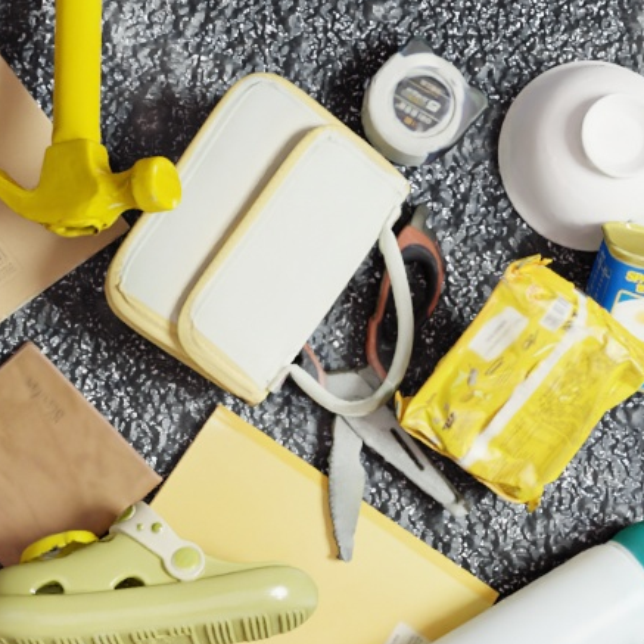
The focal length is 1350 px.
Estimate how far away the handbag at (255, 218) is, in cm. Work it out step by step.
Endpoints: (335, 117), (169, 354)
Physical size ≈ 16.6 cm
Size in the image = sqrt((335 - 169)^2 + (354 - 117)^2) = 289 px
Distance = focal length * physical size / size in the image = 1350 * 16.6 / 289 = 77.5 cm
